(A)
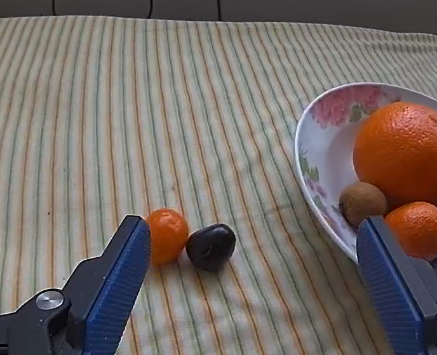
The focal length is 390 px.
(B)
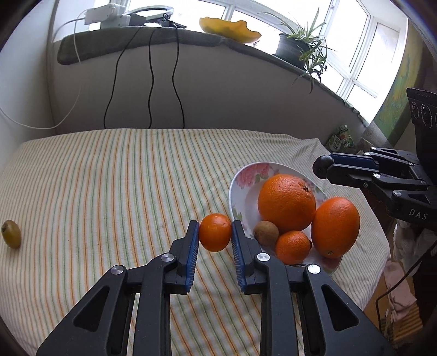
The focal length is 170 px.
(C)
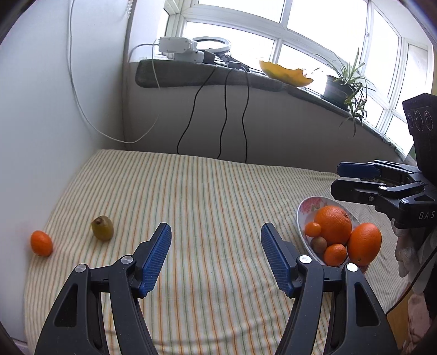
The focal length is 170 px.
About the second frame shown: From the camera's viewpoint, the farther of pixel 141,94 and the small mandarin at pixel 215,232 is pixel 141,94.
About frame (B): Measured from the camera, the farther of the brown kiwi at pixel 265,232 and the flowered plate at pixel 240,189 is the flowered plate.
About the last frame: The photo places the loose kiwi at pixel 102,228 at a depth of 174 mm.
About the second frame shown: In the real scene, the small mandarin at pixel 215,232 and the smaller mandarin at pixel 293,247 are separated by 84 mm, point to point.
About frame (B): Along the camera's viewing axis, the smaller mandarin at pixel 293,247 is 139 mm out.
